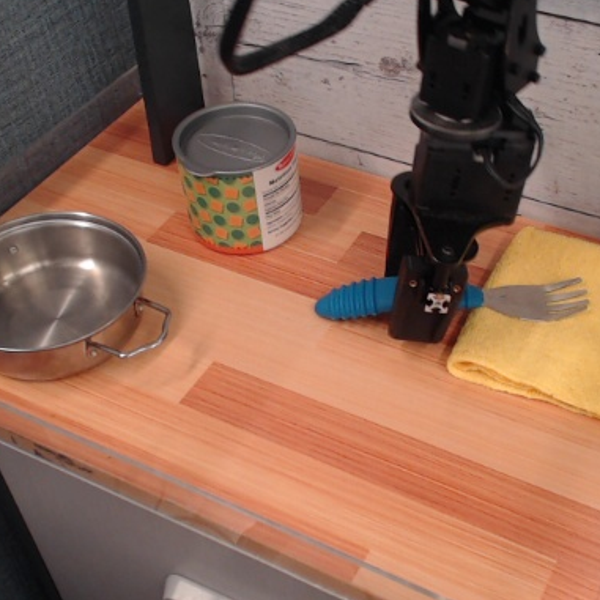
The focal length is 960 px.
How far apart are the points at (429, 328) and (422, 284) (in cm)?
3.7
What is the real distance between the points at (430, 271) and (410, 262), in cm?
1.0
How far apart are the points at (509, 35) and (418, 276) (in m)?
0.112
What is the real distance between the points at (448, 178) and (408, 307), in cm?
6.2
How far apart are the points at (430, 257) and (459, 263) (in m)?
0.023
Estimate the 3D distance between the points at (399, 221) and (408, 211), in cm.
0.8
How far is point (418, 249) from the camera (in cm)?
50.5
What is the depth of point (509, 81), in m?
0.397
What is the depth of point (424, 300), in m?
0.430
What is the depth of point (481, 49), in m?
0.386
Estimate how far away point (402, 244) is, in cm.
50.3
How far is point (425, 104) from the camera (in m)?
0.413
